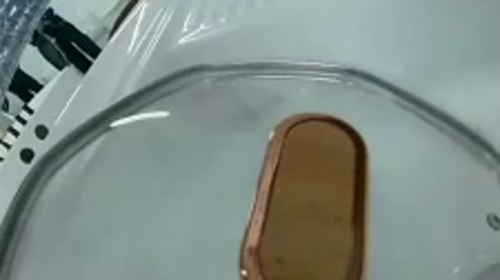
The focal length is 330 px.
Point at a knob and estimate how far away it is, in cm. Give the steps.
Position in the image: (307, 216)
Edge pixels: (248, 218), (366, 221)
Size in the image = √((366 - 248)² + (221 - 218)²) = 118 px
Physical size ≈ 3.5 cm
Distance from the camera = focal length × physical size / size in the image = 330 × 3.5 / 118 = 9.8 cm
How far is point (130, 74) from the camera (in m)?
0.249
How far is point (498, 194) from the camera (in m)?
0.192
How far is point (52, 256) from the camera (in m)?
0.159
